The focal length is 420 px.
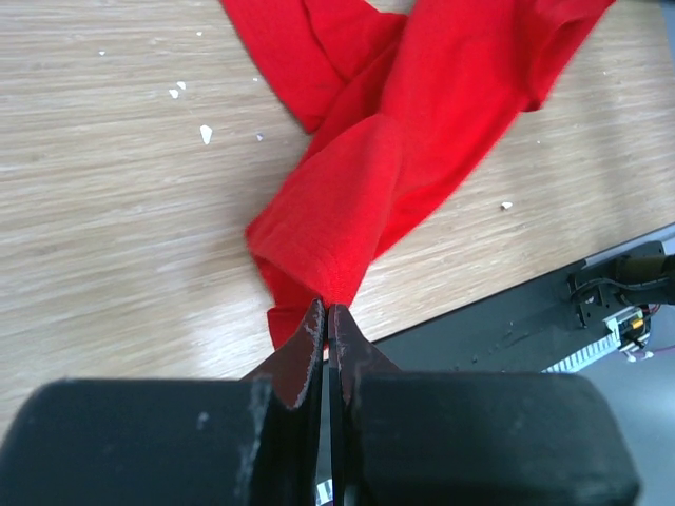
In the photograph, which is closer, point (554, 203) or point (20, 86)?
point (20, 86)

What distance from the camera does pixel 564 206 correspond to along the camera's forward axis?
53.3cm

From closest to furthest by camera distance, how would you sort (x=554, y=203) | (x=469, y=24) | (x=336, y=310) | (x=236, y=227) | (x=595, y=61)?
(x=336, y=310) < (x=236, y=227) < (x=469, y=24) < (x=554, y=203) < (x=595, y=61)

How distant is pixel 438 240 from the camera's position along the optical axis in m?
0.447

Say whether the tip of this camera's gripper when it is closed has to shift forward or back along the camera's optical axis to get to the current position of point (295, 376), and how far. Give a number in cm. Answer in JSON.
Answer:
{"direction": "back", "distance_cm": 7.0}

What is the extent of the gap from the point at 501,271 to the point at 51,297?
440mm

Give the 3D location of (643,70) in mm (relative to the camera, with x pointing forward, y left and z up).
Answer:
(626, -467, 283)

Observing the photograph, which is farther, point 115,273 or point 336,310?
point 115,273

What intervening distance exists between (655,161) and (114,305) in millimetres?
745

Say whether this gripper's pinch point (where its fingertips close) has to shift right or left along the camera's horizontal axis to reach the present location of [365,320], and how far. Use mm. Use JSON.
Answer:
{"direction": "right", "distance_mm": 30}

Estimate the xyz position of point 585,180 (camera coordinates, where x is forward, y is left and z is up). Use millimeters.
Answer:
(554, -334, 100)

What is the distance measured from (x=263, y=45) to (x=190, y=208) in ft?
0.544

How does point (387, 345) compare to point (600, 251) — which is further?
point (600, 251)

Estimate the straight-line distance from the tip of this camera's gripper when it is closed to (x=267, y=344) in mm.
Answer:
231

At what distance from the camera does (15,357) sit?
29.1cm

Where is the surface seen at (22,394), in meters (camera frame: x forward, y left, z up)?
(0.291, 0.224, -0.099)

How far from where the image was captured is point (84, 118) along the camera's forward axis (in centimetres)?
31.9

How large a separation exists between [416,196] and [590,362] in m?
0.340

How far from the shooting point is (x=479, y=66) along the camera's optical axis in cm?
41.8

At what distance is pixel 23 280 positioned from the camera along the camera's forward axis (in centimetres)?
29.6

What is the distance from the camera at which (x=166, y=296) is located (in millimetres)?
334

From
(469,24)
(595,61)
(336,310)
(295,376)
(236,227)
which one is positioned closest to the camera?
(295,376)

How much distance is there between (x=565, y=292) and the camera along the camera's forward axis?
51.9 cm

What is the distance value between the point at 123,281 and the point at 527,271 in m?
0.434

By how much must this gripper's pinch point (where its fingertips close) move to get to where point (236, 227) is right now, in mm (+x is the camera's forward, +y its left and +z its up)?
(212, 85, 43)

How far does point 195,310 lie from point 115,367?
0.072 metres

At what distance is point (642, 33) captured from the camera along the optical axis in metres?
0.632
